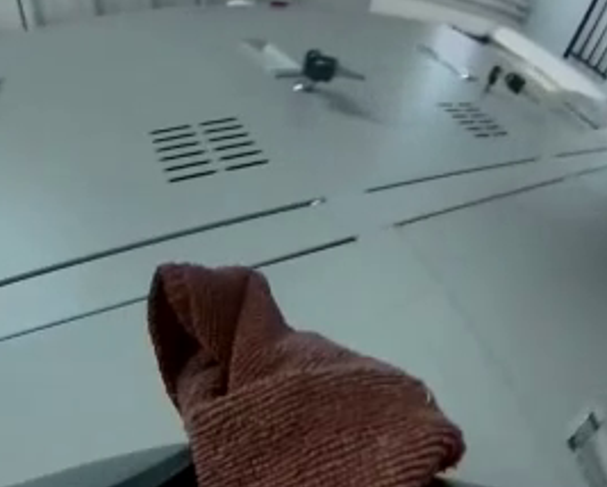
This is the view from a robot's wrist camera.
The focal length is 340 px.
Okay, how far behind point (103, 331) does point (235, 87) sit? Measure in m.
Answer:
Just about 0.163 meters.
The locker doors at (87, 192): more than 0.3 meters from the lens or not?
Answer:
no
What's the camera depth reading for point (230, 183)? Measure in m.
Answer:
Its depth is about 0.203 meters.
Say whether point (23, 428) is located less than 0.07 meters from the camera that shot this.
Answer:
no
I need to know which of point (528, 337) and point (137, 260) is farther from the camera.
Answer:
Point (528, 337), it's more distant.
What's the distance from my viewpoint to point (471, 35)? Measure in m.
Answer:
Somewhere near 4.423 meters.
